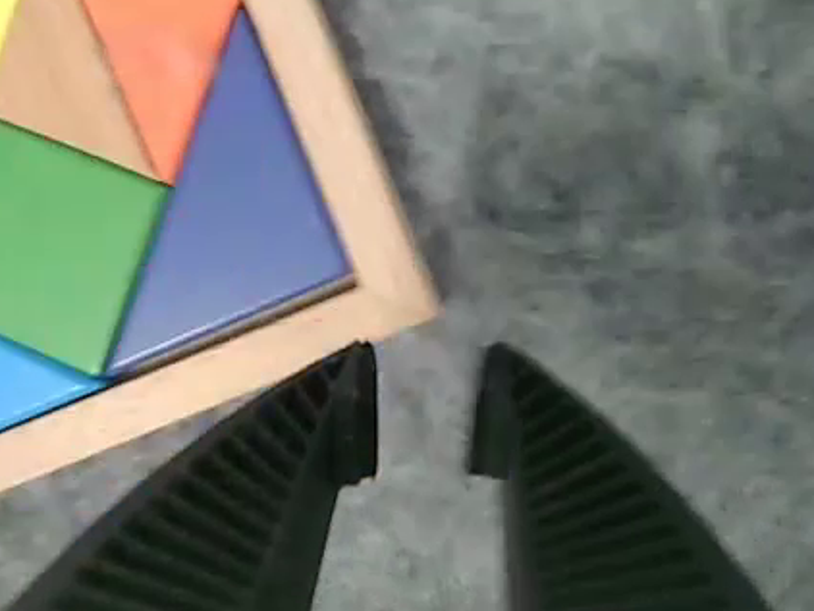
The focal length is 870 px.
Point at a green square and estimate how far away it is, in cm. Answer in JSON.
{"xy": [53, 224], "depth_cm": 15.5}
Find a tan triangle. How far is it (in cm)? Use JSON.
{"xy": [53, 89], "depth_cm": 15.4}
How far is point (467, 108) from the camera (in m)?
0.155
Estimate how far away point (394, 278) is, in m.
0.149
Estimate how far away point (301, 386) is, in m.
0.115
